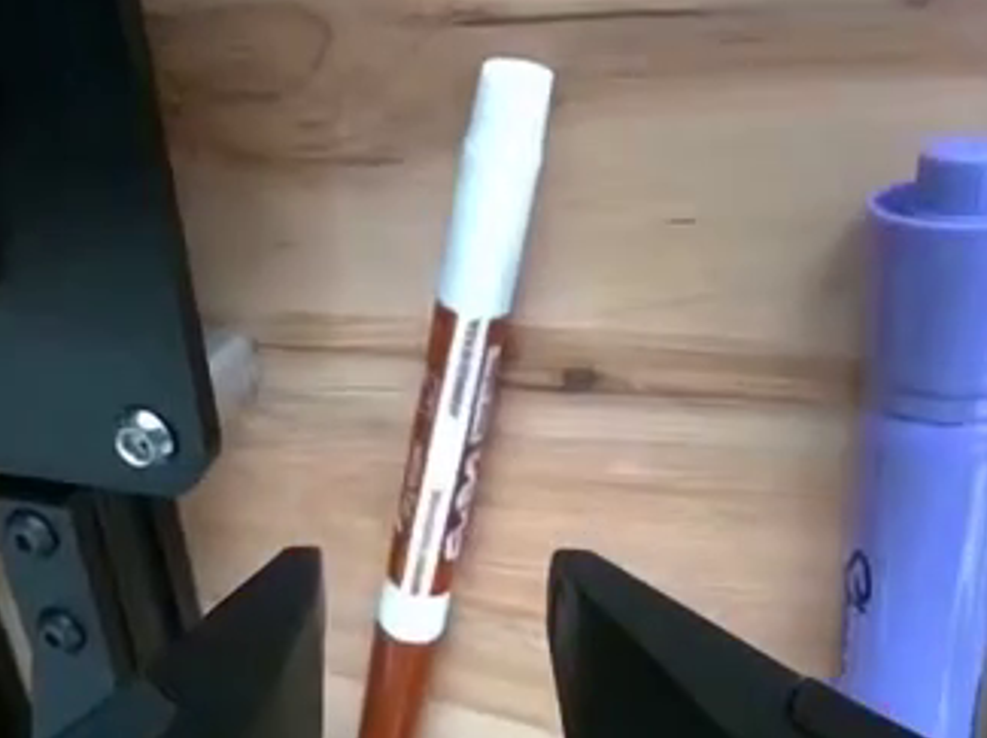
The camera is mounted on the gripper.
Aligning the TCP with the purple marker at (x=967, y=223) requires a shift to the right.
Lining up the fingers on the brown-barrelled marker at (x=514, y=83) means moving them 0.3 in right and 2.1 in up.
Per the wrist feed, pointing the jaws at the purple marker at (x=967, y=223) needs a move up.
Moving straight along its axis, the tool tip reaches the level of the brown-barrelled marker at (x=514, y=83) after 1.0 in.
